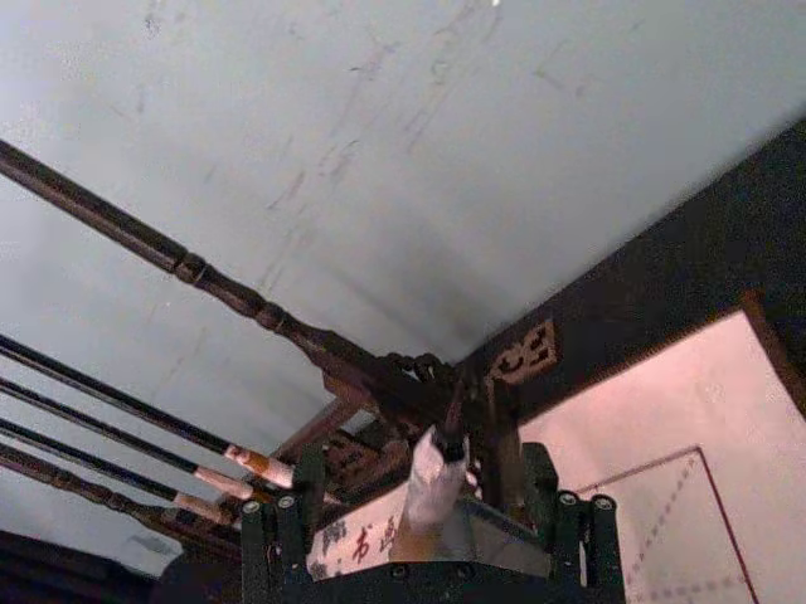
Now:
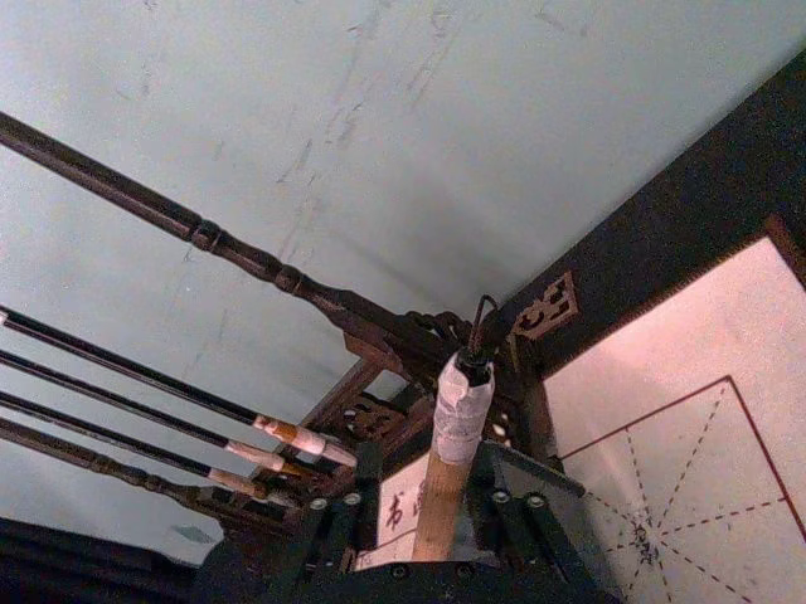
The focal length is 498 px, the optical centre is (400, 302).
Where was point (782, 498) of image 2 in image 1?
[743, 580]
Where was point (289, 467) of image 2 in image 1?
[257, 496]
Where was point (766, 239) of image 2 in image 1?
[741, 314]
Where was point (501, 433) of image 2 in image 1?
[474, 482]
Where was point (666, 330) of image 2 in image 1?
[641, 392]
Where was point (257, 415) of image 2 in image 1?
[229, 445]
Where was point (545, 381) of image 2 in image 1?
[520, 429]
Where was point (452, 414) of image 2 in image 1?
[426, 489]
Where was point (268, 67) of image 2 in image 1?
[267, 98]
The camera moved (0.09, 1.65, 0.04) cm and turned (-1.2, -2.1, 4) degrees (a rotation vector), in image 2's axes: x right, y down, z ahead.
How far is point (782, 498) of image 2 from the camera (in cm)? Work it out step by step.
In image 1: (743, 580)
Lens distortion: small
Corrected for the turn = (743, 580) rotated by (1.2, 2.1, -4) degrees = (785, 548)
Shift in y = 548 − 498 = 50 px
Pixels from centre = 548 − 302 = 246 px
Depth = (focal length × move down − pixels from centre × move ahead) ÷ shift = (498 × 1.65 − 246 × 0.04) ÷ 50 = (821.7 − 9.84) ÷ 50 = 811.86 ÷ 50 = 16.2 cm
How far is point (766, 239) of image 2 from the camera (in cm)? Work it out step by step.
In image 1: (741, 314)
Lens distortion: small
Corrected for the turn = (741, 314) rotated by (1.2, 2.1, -4) degrees = (768, 279)
Shift in y = 279 − 239 = 40 px
Pixels from centre = 279 − 302 = -23 px
Depth = (focal length × move down − pixels from centre × move ahead) ÷ shift = (498 × 1.65 − (-23) × 0.04) ÷ 40 = (821.7 − (-0.92)) ÷ 40 = 822.62 ÷ 40 = 20.6 cm
